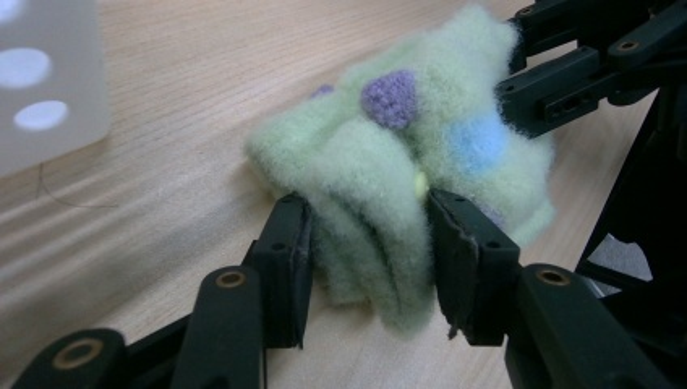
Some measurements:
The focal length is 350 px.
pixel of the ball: Can't see any ball.
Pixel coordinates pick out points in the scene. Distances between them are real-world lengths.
Distance (point x=273, y=287, point x=507, y=299): 4.5 cm.
